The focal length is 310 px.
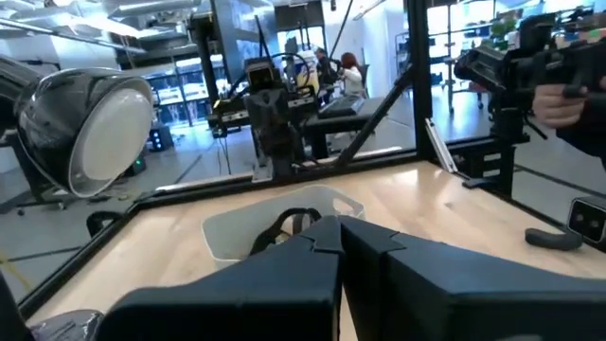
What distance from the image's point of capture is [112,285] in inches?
17.74

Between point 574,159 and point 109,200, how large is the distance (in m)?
4.897

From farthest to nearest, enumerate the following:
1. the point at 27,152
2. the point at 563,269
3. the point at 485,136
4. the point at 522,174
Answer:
the point at 522,174
the point at 485,136
the point at 563,269
the point at 27,152

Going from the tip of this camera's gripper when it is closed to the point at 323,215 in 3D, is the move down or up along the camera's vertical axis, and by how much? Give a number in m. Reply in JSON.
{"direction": "down", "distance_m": 0.045}

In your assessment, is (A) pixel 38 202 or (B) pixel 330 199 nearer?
(B) pixel 330 199

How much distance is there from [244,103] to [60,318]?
0.406 metres

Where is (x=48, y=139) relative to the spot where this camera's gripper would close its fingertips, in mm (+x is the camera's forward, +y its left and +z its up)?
(144, 225, 47)

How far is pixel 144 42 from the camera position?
4.207 m

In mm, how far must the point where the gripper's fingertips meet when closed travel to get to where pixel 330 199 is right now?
357

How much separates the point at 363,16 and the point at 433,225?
394.2 centimetres

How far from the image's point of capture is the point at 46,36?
407.3cm

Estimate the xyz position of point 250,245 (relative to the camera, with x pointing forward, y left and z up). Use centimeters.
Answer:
(45.0, 8.1, -10.6)

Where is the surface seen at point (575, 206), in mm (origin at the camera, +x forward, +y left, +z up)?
(377, -336, -41)

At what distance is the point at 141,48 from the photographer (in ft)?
13.876

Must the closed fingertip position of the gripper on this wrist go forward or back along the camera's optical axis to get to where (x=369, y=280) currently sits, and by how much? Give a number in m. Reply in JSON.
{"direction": "back", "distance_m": 0.042}

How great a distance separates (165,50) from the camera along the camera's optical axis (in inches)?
166.51

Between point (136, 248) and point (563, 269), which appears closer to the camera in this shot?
point (563, 269)

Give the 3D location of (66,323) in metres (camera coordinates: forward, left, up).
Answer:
(0.337, 0.265, -0.166)

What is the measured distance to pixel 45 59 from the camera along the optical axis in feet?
13.469

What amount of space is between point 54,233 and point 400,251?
3837 mm

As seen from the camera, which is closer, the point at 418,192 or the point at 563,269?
the point at 563,269

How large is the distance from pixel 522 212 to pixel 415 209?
156 millimetres

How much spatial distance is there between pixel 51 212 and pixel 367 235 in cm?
468.8

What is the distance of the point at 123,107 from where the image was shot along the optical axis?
281 mm

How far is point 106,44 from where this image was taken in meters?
4.161

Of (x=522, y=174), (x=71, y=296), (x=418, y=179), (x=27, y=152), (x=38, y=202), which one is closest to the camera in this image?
(x=27, y=152)

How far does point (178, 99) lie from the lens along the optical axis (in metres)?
4.321
